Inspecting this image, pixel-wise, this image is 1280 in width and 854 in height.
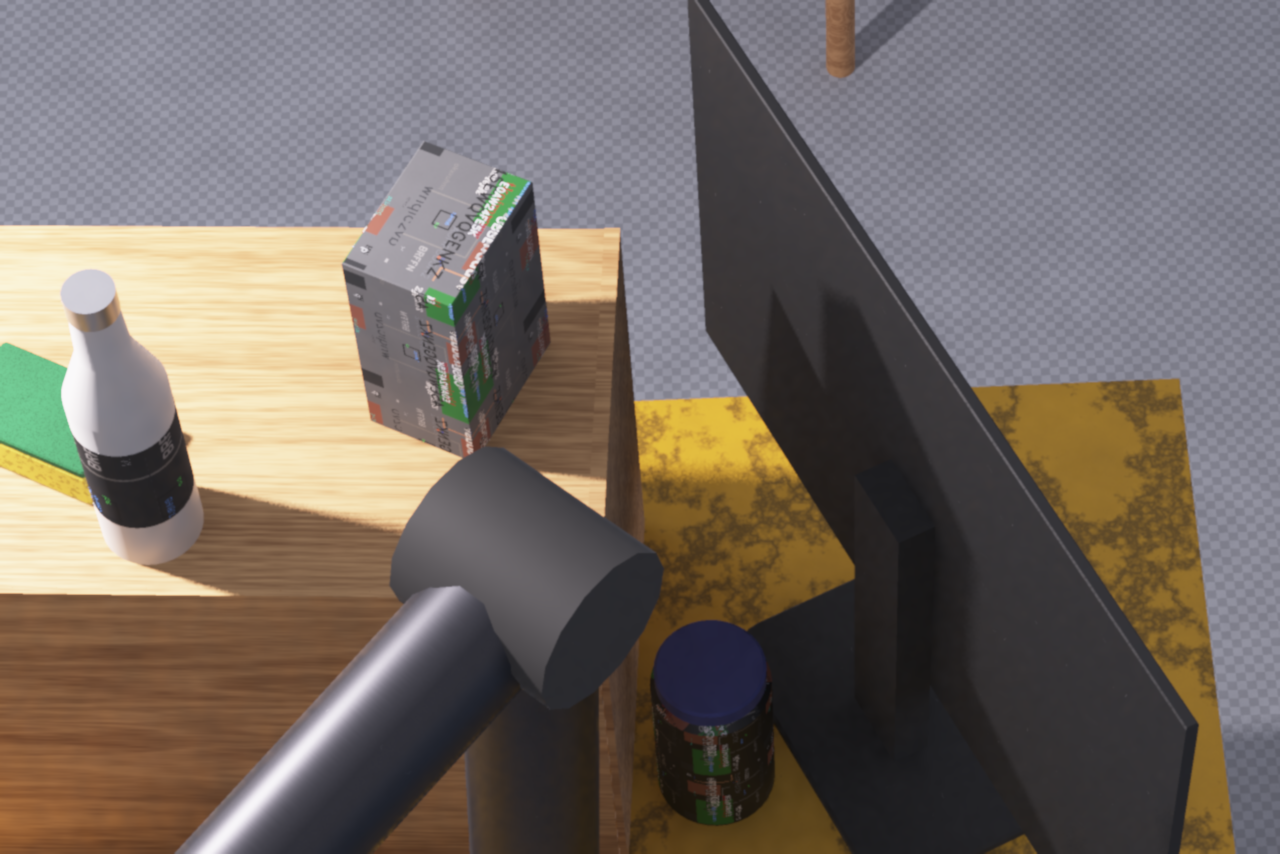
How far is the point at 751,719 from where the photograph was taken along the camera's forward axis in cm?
240.1

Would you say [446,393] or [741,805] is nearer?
[446,393]

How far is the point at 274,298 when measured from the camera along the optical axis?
7.671 ft

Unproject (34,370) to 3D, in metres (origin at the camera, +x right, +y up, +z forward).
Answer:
(-0.359, 0.034, 2.273)

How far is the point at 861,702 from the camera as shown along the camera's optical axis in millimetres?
2527

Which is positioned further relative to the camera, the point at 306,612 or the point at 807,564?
the point at 807,564

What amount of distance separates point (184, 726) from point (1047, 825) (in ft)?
1.745

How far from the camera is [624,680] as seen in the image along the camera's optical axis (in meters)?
2.435

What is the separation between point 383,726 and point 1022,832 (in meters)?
0.668

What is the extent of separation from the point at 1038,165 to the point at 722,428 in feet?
3.477

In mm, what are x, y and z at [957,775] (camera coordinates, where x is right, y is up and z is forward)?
(207, -228, 2503)

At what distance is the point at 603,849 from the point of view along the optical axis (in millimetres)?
2466

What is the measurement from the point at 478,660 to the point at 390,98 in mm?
1842

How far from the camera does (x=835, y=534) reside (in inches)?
99.21

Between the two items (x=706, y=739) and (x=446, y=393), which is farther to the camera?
(x=706, y=739)

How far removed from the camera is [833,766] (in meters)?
2.511

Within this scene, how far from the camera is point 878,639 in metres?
2.421
